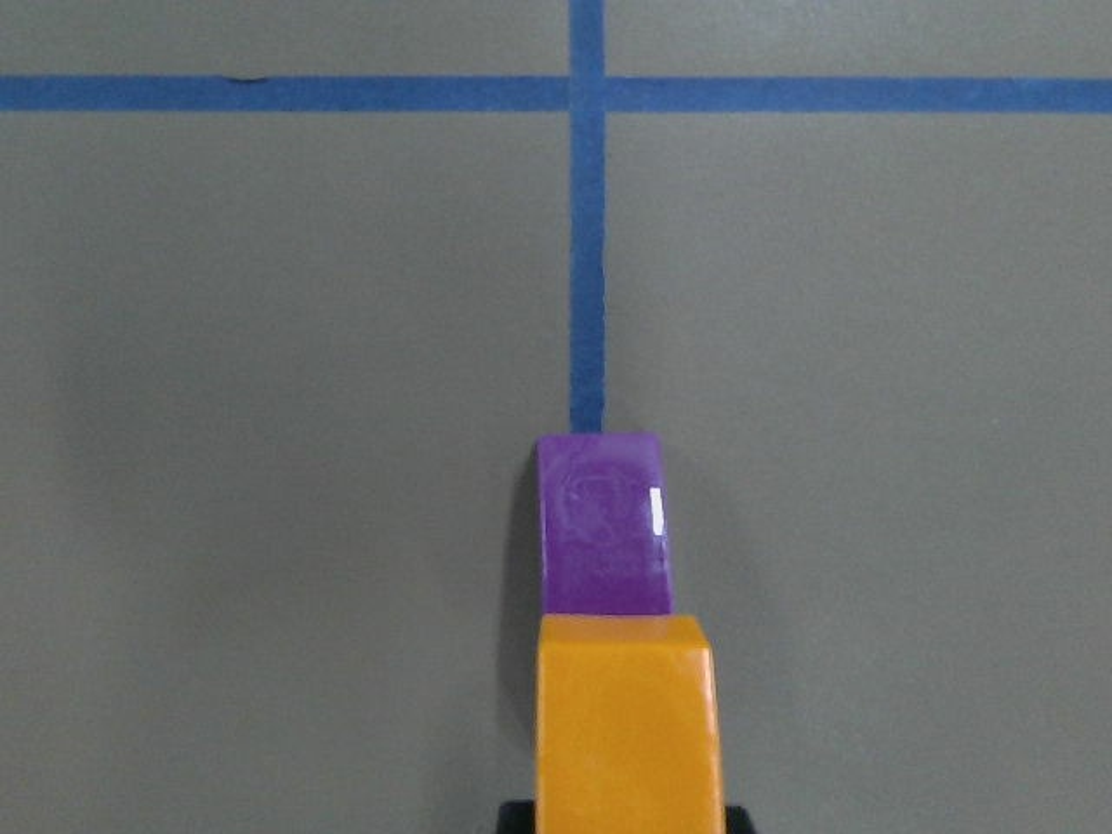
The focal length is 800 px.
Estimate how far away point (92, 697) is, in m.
0.223
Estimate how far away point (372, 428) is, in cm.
22.5
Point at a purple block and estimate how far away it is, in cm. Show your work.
Location: (602, 520)
Edges: (540, 526), (665, 523)
Size in the image = √((665 − 540)² + (526 − 523)²) = 125 px
Real size ≈ 3.0 cm
Distance from the camera = focal length × real size / size in the image = 800 × 3.0 / 125 = 19.2 cm
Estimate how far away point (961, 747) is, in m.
0.225
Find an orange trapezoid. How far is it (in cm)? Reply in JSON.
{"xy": [628, 723], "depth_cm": 14.2}
